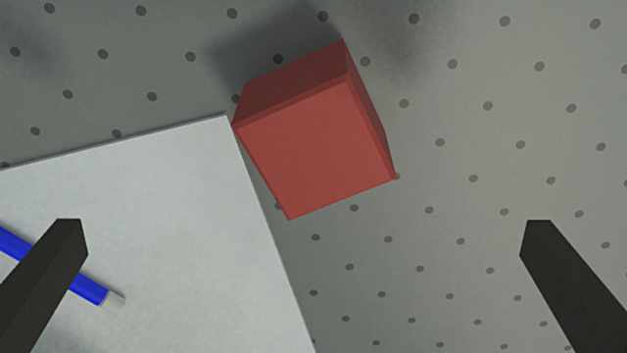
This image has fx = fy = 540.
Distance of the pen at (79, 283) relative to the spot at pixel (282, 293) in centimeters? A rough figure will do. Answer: 8
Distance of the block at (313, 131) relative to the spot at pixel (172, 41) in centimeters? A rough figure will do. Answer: 6
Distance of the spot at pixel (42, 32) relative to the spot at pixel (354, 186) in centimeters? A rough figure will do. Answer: 11
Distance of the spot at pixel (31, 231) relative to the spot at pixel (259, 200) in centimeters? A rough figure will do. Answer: 9
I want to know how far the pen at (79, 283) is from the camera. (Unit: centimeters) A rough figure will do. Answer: 22
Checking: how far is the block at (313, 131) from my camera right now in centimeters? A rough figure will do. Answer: 15
